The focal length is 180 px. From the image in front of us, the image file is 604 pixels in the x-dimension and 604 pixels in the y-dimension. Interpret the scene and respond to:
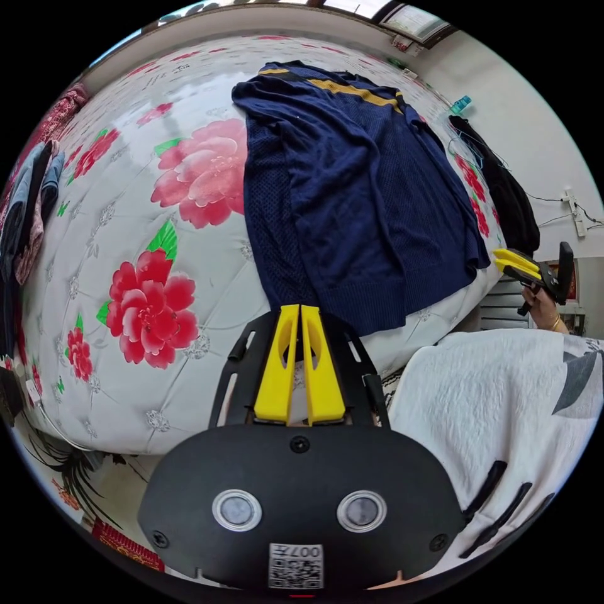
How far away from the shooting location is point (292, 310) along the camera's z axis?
11.6 centimetres

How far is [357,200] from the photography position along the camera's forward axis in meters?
0.21

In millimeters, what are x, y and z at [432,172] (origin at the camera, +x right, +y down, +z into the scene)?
(287, -303, 264)

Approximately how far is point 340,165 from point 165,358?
0.34m

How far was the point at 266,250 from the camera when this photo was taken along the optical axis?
18.5cm

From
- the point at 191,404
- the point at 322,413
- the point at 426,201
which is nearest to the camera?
the point at 322,413

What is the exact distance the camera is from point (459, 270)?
0.847 feet

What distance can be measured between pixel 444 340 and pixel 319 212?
302 mm

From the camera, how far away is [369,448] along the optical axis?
0.04 meters

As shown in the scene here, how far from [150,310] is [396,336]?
1.049ft

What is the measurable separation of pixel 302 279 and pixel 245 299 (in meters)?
0.07

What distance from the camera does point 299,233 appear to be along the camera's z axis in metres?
0.19

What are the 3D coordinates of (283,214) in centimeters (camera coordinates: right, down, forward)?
(-2.5, -10.7, 18.8)

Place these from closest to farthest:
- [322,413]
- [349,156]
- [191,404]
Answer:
[322,413] < [191,404] < [349,156]

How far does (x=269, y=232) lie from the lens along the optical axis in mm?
186

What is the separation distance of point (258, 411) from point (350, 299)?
167 mm

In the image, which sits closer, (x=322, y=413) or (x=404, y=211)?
(x=322, y=413)

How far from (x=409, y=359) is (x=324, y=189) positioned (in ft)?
0.91

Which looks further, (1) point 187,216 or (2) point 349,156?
(2) point 349,156

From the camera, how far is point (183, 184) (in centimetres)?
16.3

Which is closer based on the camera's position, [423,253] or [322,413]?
[322,413]

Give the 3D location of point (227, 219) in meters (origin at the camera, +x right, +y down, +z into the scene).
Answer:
(-0.090, -0.100, 0.179)

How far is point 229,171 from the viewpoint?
177 millimetres
